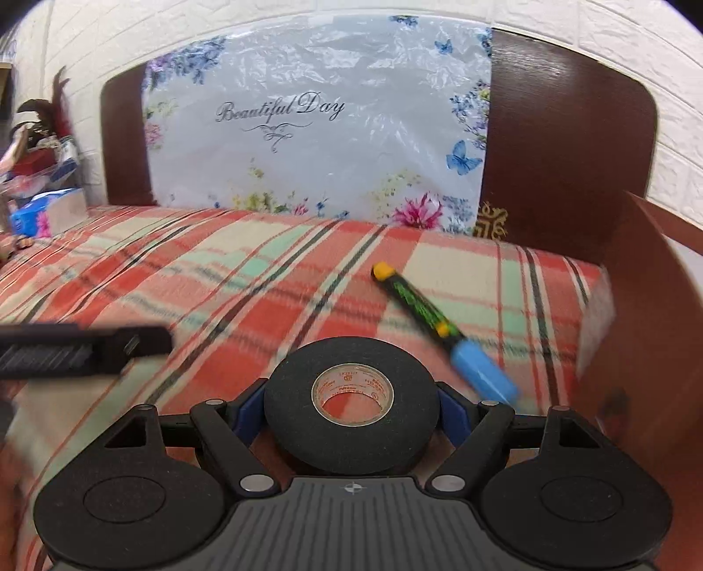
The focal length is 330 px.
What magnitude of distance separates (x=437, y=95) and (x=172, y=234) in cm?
30.2

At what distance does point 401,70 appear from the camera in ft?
0.82

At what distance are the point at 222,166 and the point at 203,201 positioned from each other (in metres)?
0.07

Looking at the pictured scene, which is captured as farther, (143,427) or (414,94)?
(414,94)

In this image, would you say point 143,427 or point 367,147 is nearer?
point 143,427

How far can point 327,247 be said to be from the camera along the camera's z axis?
0.27m

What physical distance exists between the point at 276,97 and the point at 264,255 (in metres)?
0.19

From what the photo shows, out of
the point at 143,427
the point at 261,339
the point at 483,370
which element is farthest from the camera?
the point at 261,339

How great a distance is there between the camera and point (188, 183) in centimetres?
38.4

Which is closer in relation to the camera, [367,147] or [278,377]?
[278,377]

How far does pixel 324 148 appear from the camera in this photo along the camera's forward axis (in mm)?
315

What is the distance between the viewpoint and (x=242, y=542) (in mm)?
39

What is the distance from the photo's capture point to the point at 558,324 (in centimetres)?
19.9

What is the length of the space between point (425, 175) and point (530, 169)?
4.27 inches

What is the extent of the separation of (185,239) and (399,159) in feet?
0.75

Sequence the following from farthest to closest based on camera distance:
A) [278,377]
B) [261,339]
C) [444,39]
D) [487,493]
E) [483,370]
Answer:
1. [444,39]
2. [261,339]
3. [483,370]
4. [278,377]
5. [487,493]

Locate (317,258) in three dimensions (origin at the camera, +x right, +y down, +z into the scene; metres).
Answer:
(-0.033, -0.039, 0.256)

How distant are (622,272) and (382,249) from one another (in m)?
0.19

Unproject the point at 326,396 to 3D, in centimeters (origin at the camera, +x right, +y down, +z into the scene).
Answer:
(-1.3, 3.5, 12.4)

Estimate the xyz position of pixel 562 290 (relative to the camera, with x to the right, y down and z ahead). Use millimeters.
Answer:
(170, -14, 232)

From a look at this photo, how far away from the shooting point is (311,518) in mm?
46

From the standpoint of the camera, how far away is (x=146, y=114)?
1.111 ft

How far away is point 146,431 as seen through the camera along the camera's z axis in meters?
0.07
